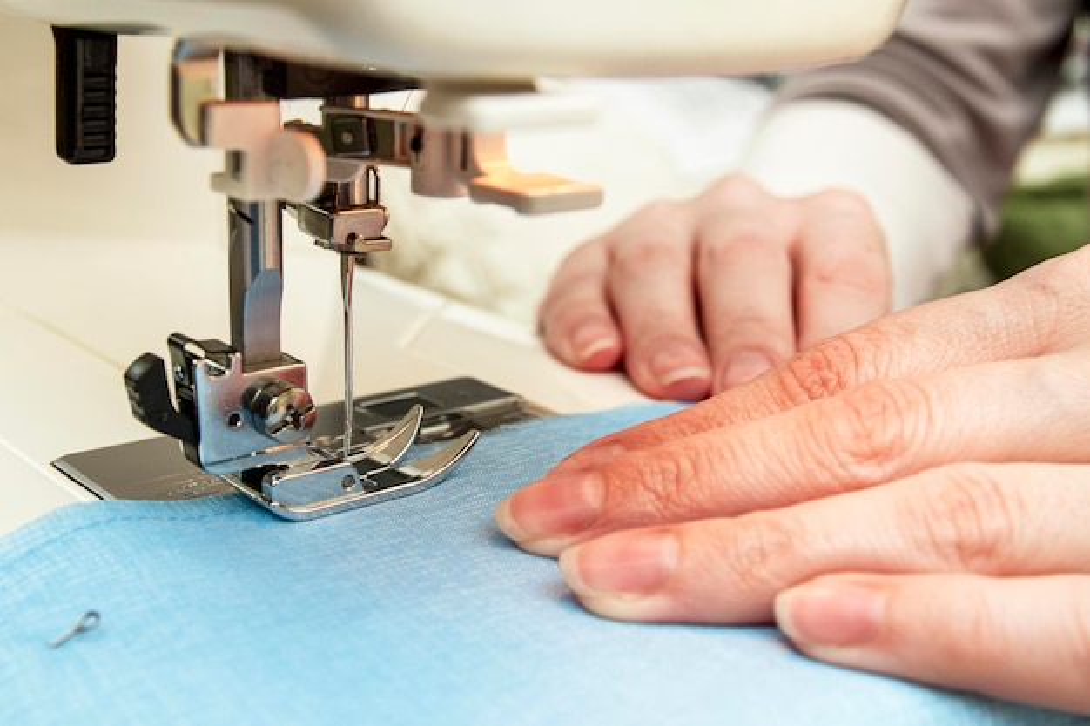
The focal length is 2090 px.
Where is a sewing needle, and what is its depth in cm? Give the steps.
Position in the image: (349, 343)
Endpoints: (347, 255), (347, 457)
Size in pixels = 457 - 255 = 202 px
True size ≈ 2.7 cm
Distance = focal length * true size / size in pixels = 2090 * 2.7 / 202 = 27.9 cm
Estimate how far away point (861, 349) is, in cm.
28.2
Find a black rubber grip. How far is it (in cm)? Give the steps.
Position in the image: (86, 94)
Endpoints: (84, 30), (87, 162)
Size in pixels = sqrt((87 - 84)^2 + (162 - 30)^2) = 132 px
True size ≈ 1.8 cm
Distance = focal length * true size / size in pixels = 2090 * 1.8 / 132 = 28.5 cm
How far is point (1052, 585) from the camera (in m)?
0.244
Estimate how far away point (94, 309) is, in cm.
34.1
